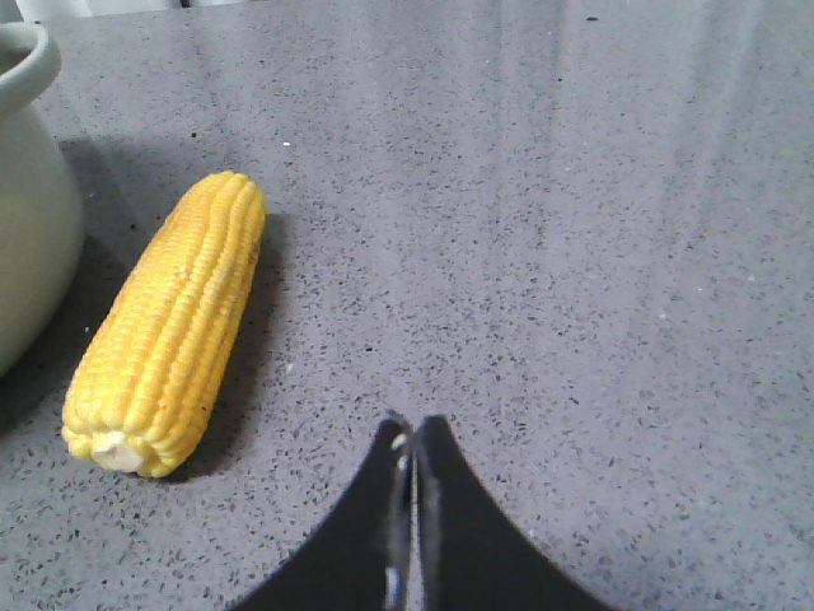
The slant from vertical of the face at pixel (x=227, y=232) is 49 deg.
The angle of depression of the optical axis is 46 deg.
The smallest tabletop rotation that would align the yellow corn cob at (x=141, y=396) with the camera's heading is 13 deg.
